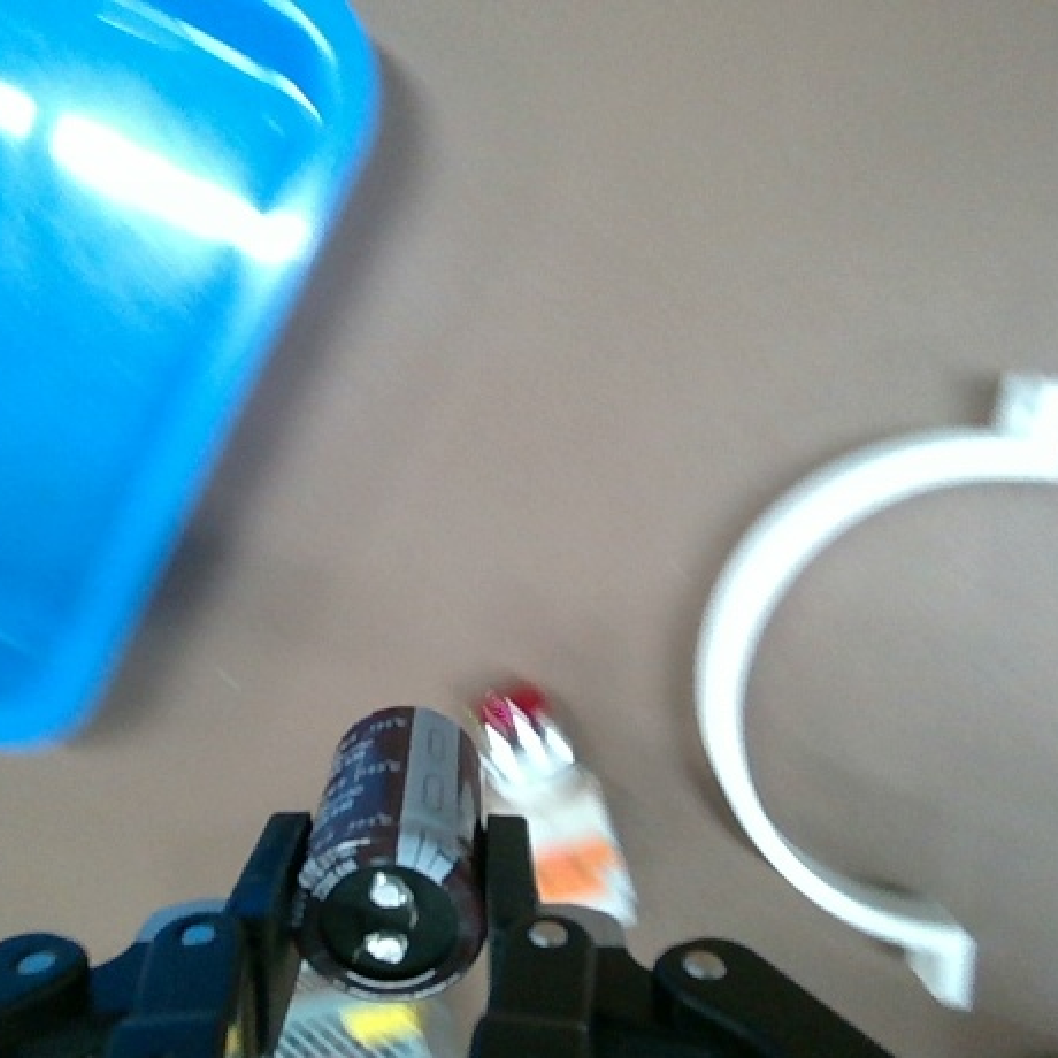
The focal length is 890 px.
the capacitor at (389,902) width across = 2.5 centimeters.
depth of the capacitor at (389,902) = 13.3 centimeters.
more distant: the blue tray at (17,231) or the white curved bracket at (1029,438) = The blue tray.
